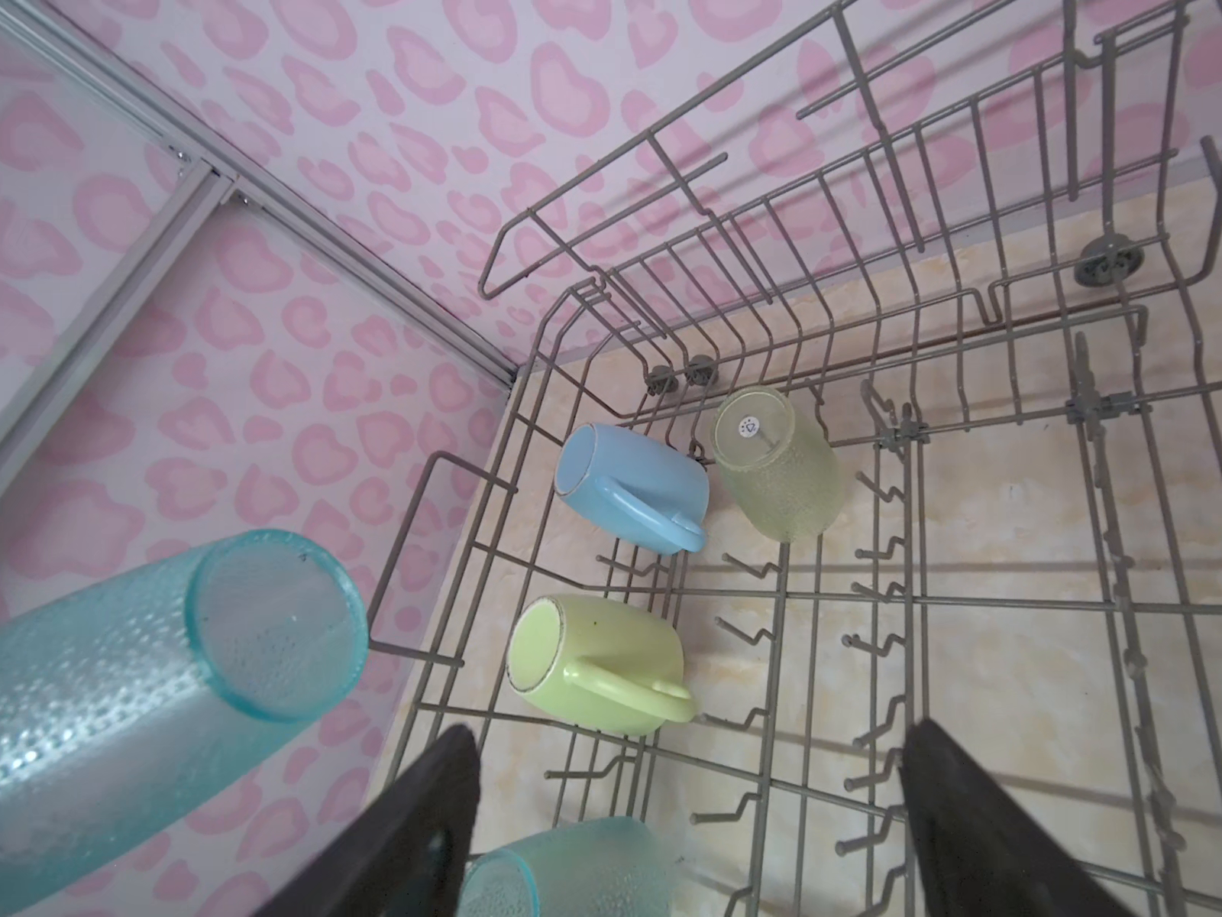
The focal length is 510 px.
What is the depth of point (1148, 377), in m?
0.323
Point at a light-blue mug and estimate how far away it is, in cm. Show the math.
Position in the image: (629, 491)
Edges: (561, 457), (704, 517)
Apparent size = √((704 − 561)² + (517 − 457)²) = 155 px
Actual size ≈ 11.8 cm
Depth = focal length × actual size ÷ apparent size = 510 × 11.8 ÷ 155 = 38.8 cm
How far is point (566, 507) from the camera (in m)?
0.598
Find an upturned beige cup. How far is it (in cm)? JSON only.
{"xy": [777, 468], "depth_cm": 29.7}
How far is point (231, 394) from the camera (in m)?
0.582
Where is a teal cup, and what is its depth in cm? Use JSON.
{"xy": [114, 690], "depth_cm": 12.7}
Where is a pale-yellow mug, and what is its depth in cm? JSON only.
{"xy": [597, 667], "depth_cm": 31.0}
